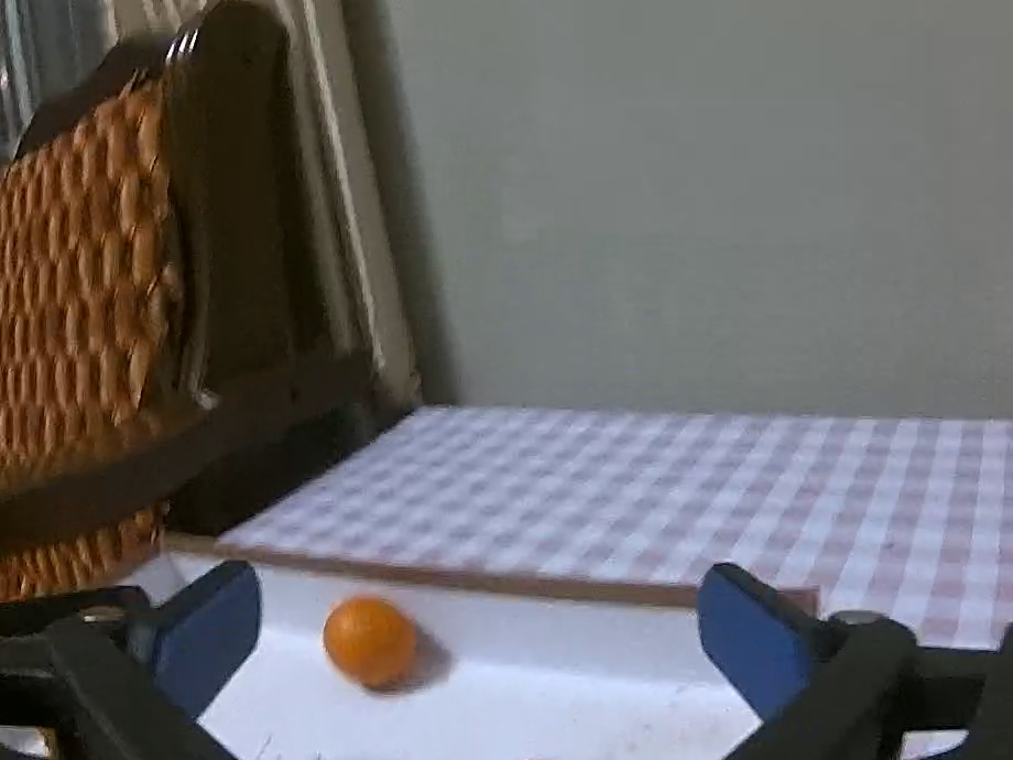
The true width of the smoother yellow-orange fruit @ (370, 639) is 4.0 cm.
